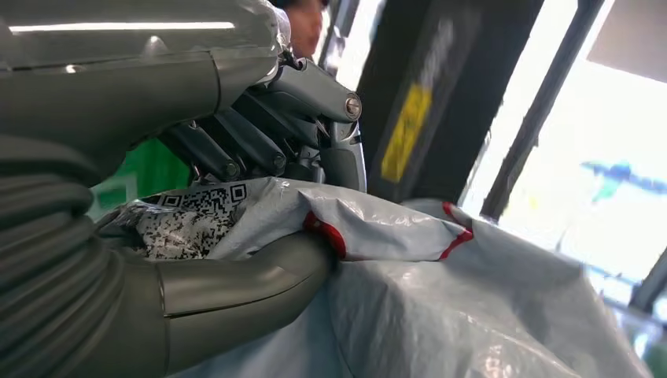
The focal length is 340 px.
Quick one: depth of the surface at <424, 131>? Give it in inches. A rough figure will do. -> 14 inches
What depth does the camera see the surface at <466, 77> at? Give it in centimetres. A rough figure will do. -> 32 centimetres
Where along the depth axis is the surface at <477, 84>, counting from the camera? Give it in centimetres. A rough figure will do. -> 32 centimetres
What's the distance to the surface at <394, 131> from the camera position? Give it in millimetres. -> 357 millimetres
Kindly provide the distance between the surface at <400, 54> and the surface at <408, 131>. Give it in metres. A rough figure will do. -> 0.08 metres
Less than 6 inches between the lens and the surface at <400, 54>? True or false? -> False
